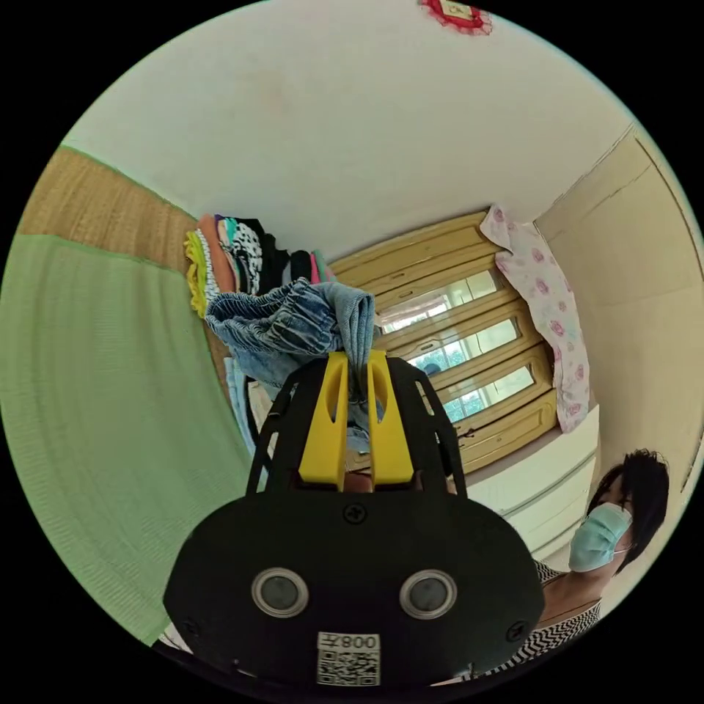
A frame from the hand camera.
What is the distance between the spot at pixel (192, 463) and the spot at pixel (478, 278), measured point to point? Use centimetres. 165
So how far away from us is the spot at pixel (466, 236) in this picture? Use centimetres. 117
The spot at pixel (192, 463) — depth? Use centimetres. 34
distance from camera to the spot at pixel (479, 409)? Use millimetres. 1272
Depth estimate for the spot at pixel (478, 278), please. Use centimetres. 118
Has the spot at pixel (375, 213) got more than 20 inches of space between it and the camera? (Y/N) Y
